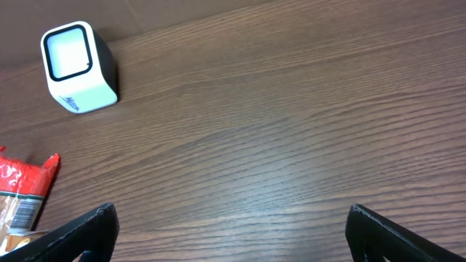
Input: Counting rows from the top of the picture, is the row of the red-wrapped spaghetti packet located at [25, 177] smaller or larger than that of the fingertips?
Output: Smaller.
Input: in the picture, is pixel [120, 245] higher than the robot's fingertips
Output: No.
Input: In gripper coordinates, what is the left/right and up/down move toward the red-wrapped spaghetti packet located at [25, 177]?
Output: Left 295 mm, down 130 mm.
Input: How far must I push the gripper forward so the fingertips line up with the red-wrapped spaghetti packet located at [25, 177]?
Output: 202 mm.
